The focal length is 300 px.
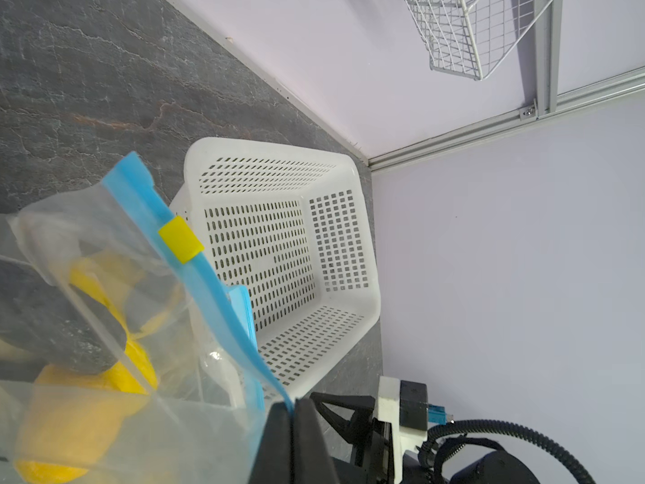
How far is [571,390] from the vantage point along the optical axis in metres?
0.669

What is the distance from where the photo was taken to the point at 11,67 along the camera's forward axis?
22.8 centimetres

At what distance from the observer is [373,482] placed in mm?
297

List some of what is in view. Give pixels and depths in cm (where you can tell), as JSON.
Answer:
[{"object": "small yellow slider", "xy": [181, 240], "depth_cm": 9.2}, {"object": "light-blue zipper", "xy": [138, 195]}]

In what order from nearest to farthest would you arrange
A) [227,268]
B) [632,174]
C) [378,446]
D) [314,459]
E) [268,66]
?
[314,459] < [378,446] < [227,268] < [268,66] < [632,174]

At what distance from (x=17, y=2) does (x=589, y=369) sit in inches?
38.80

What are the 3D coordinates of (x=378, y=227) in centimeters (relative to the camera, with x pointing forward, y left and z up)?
(89.8, -15.2, 3.8)

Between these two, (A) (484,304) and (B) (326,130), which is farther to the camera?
(A) (484,304)

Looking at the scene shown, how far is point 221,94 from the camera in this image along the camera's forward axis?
1.389 ft

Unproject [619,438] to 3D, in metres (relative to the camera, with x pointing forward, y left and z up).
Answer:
(0.630, -0.540, -0.338)

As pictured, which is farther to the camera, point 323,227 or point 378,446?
point 323,227

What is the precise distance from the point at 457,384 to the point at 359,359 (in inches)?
10.19

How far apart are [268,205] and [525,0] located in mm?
457

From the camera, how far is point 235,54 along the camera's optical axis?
45.8 centimetres

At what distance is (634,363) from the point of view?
2.082 ft

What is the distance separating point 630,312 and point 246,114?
77.6cm

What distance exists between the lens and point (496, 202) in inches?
30.30

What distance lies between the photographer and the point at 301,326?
47.1 cm
